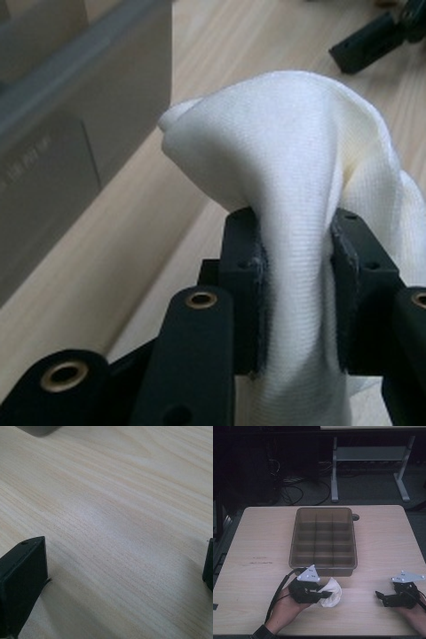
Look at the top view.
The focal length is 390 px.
The estimated depth of the surface at <400, 398> from the camera is 65mm.
From where the picture was taken, the surface at <34, 290> is about 164mm away.
From the camera, the surface at <146, 308> is more distant than the surface at <258, 407> by 79mm.
Of the surface at <89, 38> and the surface at <401, 343>, the camera is closer to the surface at <401, 343>.
From where the picture was taken, the surface at <2, 117> is about 105mm away.
A straight line from the surface at <401, 343> to the surface at <258, 407> would be 37mm long.
